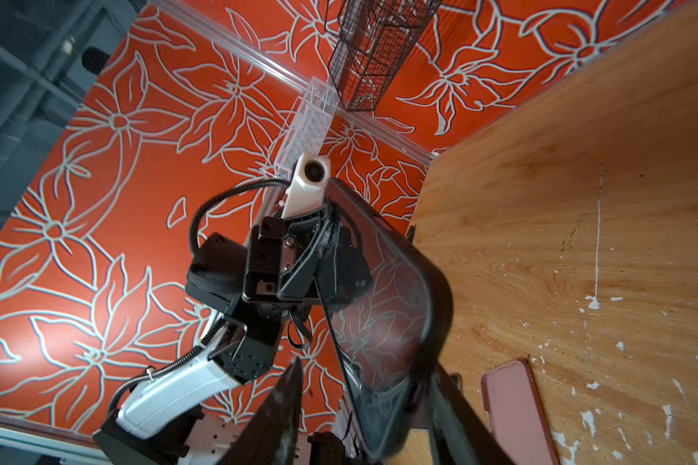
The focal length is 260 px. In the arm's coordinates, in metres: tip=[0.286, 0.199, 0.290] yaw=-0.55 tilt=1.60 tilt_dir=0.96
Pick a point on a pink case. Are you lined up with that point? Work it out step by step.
Pink case: pixel (516, 411)
Spot straight below the gripper: (397, 388)
Gap right in the image ≈ -0.115 m, after correcting for the viewing angle (in raw pixels, the point is right of the landing spot)
Gap up in the image ≈ 0.135 m, after correcting for the viewing angle (in raw pixels, the point is below the landing spot)
Image right, in the arm's axes = (cos(yaw), sin(yaw)) = (cos(-0.55), sin(-0.55)) = (0.853, -0.523)
Image up, in the arm's axes = (-sin(yaw), cos(yaw)) = (0.523, 0.853)
Move = gap right × image right + gap up × image up = -0.115 × (0.853, -0.523) + 0.135 × (0.523, 0.853) = (-0.027, 0.175) m
Target = tip + move = (0.286, 0.199) + (-0.027, 0.175) = (0.259, 0.374) m
Length of the move = √((-0.027)² + 0.175²) = 0.177 m
Lined up (within 0.02 m)? 0.177 ≥ 0.02, so no
